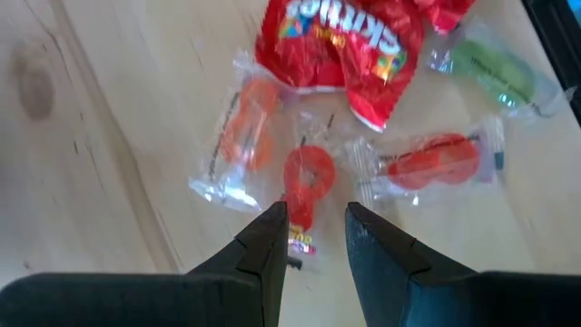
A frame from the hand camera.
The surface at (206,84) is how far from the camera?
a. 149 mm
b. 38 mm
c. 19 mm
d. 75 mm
a
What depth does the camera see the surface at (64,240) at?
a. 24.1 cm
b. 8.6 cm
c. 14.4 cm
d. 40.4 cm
c
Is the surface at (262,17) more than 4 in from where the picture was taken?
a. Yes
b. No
a
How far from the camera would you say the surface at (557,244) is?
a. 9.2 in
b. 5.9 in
b
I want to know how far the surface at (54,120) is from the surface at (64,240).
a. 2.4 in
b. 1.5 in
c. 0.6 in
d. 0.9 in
a
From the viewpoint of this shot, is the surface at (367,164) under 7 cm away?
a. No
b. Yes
a
